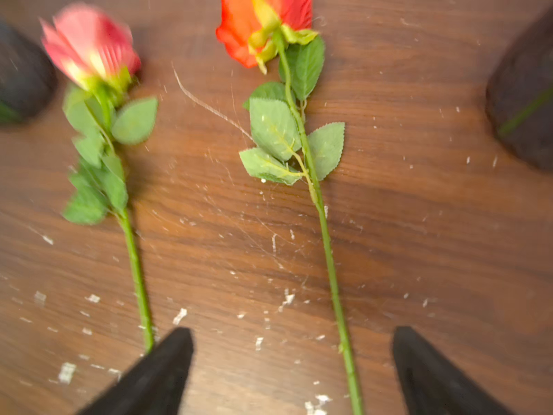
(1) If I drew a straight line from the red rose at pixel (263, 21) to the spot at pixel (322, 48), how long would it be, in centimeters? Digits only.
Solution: 5.4
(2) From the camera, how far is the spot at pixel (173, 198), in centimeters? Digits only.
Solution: 21.4
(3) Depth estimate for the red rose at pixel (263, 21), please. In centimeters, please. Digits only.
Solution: 18.9
